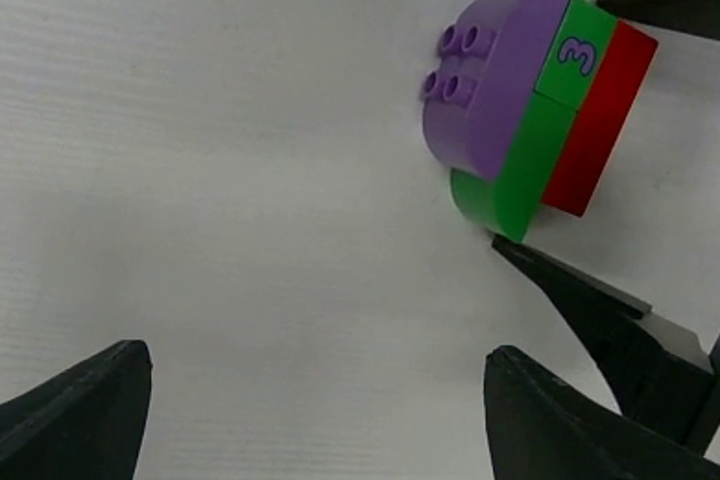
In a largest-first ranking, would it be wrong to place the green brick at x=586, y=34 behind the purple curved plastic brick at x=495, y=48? No.
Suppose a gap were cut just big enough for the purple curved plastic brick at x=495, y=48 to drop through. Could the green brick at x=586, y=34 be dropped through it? Yes.
